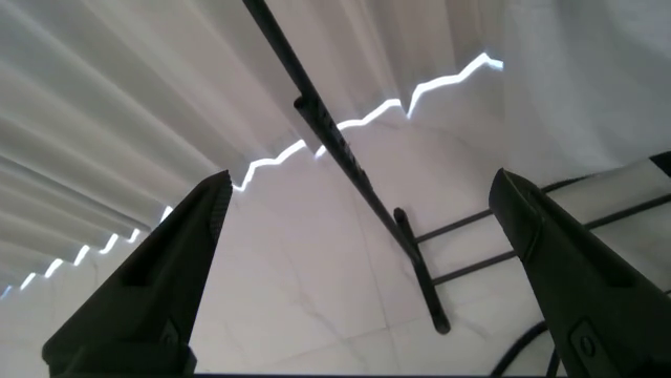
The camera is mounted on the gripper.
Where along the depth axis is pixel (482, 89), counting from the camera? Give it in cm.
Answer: Approximately 129.3 cm
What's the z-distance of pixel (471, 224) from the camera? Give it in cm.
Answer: Approximately 106.1 cm
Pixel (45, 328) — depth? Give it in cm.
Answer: Approximately 162.2 cm
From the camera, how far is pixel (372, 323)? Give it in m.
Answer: Approximately 1.034 m
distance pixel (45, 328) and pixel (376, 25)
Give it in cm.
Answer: Approximately 201.3 cm
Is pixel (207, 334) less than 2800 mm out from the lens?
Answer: Yes
